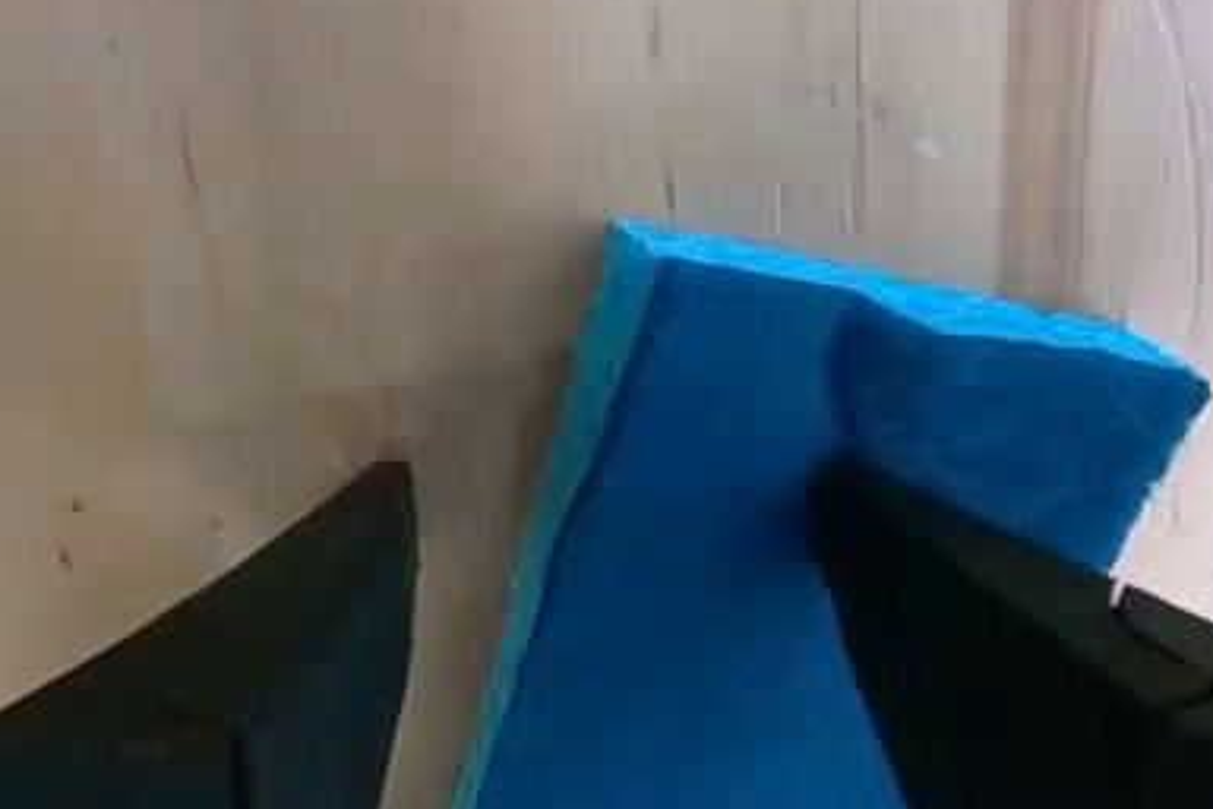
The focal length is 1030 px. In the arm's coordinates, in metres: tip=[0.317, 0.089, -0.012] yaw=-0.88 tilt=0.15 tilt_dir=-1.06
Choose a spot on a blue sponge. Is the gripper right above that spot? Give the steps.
Blue sponge: at (807, 605)
Going straight down, the gripper lands at: (645, 514)
Error right in the image ≈ 0.017 m
Error up in the image ≈ -0.009 m
Image right, in the arm's axes = (cos(yaw), sin(yaw)) = (cos(-0.88), sin(-0.88)) = (0.637, -0.771)
Image up, in the arm's axes = (-sin(yaw), cos(yaw)) = (0.771, 0.637)
Move = error right × image right + error up × image up = 0.017 × (0.637, -0.771) + (-0.009) × (0.771, 0.637) = (0.004, -0.019) m
Goal = tip + move = (0.317, 0.089) + (0.004, -0.019) = (0.321, 0.070) m
Distance to move = √(0.004² + (-0.019)²) = 0.019 m
Lined up (within 0.02 m)? 0.019 < 0.02, so yes
